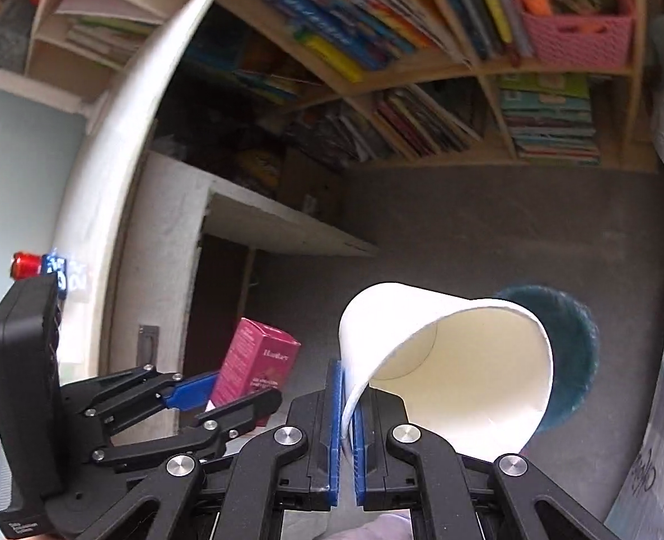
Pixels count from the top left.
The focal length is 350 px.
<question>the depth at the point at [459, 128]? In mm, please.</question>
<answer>Estimated at 798mm.</answer>
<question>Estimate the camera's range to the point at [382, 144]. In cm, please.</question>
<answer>92.1cm.</answer>
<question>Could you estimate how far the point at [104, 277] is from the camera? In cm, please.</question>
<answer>Roughly 31.3cm from the viewpoint.</answer>
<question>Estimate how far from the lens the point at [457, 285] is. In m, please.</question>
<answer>0.835m or so.</answer>
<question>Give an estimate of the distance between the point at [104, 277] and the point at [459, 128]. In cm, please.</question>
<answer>Just about 84.2cm.</answer>
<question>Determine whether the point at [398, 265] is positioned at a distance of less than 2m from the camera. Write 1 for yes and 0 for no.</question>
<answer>1</answer>
